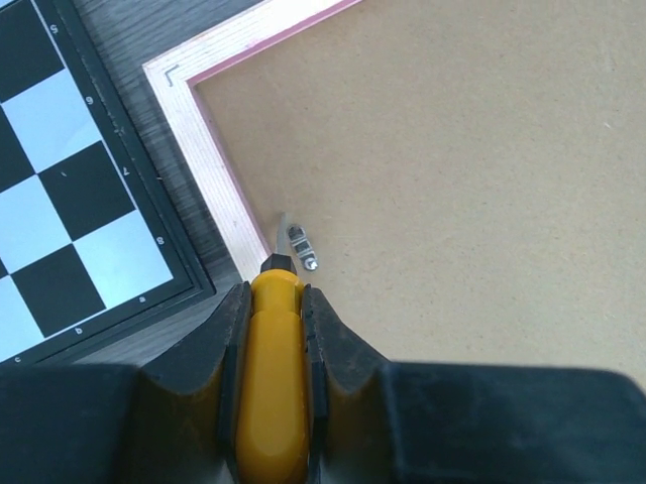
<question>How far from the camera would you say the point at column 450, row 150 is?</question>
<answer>20.5 cm</answer>
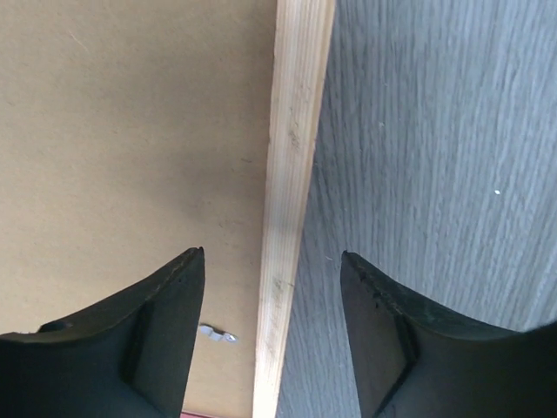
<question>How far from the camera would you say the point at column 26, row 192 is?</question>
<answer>17.3 cm</answer>
